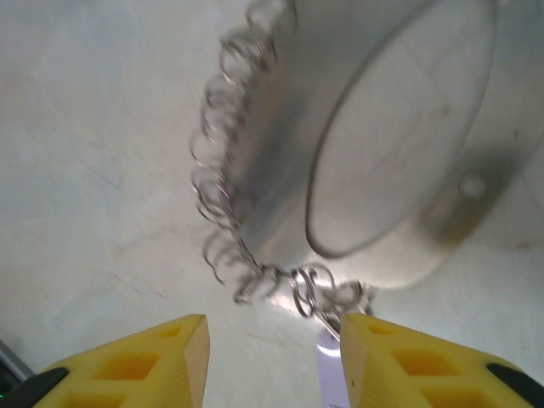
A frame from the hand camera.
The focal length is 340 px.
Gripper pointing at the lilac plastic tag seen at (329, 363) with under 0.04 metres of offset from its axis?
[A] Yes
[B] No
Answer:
B
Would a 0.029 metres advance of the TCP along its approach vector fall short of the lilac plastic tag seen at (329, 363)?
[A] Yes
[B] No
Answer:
A
